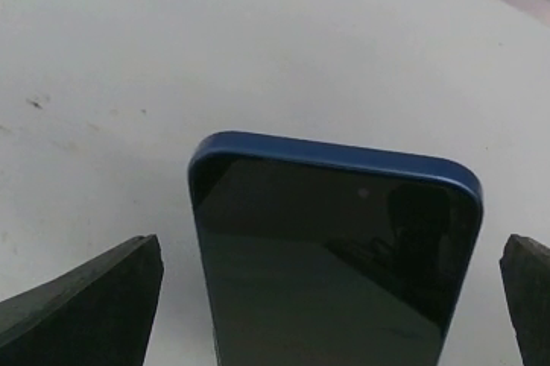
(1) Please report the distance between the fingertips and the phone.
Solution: My estimate: 0.1 inches.
